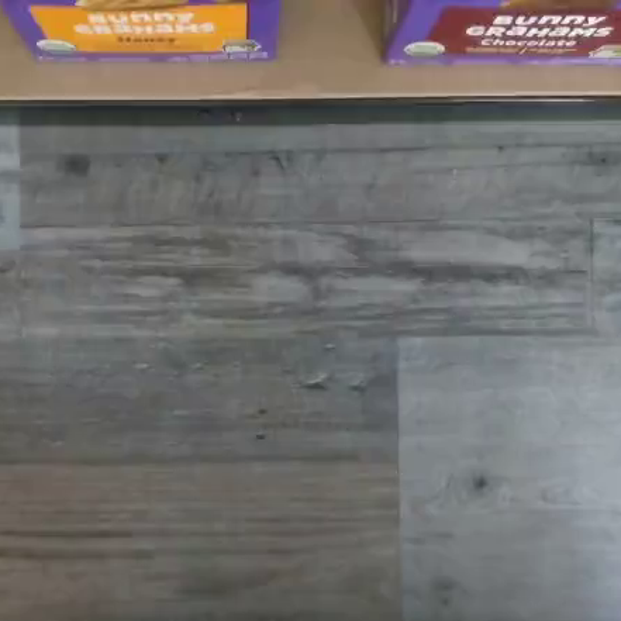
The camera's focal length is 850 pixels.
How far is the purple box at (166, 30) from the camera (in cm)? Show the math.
True span ≈ 13.4 cm
Edge pixels: (19, 30), (278, 30)
Span in the image = 278 - 19 = 259 px
Depth = focal length × true span / span in the image = 850 × 13.4 / 259 = 44.0 cm
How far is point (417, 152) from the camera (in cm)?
55.4
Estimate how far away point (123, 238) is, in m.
0.559
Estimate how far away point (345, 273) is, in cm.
55.4
